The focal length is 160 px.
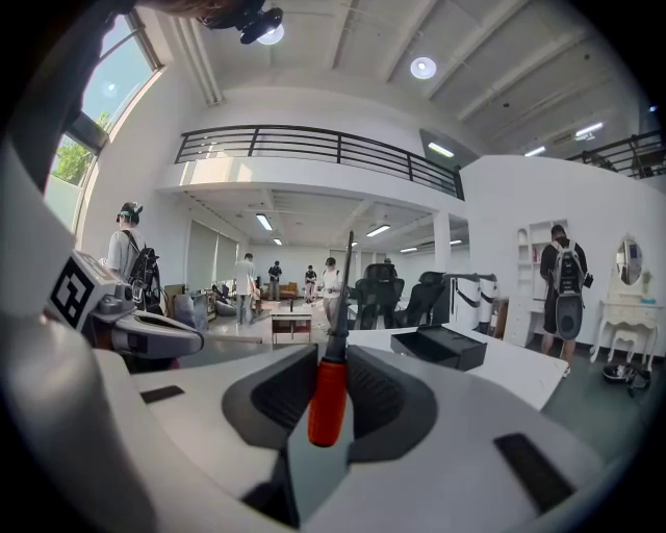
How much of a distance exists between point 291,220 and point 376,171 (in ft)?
8.591

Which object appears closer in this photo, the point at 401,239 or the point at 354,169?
the point at 354,169

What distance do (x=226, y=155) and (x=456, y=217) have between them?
15.344ft

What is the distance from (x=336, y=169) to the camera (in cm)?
224.4

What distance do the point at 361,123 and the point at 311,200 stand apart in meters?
2.026

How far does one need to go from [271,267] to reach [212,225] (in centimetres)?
240.3

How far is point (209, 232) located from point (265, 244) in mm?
1978

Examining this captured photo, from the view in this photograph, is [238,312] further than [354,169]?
Yes

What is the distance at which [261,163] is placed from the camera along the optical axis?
78.80 inches

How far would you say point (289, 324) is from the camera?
7.699 ft

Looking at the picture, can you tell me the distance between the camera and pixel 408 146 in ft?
9.523

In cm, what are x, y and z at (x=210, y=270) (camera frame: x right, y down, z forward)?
(-374.3, 7.8, 394.0)

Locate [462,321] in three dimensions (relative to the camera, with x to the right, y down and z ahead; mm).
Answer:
(1911, 813, 1928)

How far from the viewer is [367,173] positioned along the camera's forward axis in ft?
7.739

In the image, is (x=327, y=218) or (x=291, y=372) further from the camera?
(x=327, y=218)

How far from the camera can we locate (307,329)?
238.2 cm

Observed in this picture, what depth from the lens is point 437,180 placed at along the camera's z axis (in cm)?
304.9

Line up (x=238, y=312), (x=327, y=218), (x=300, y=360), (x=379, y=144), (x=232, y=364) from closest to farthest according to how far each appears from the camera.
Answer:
(x=232, y=364) < (x=300, y=360) < (x=379, y=144) < (x=238, y=312) < (x=327, y=218)

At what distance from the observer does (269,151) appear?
2.195 metres

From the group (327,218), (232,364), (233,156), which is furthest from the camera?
(327,218)

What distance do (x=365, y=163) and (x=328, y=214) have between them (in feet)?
5.078

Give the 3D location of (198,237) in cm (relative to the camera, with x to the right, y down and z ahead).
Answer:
(-346.2, -74.4, 314.6)

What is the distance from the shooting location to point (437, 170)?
3071 millimetres
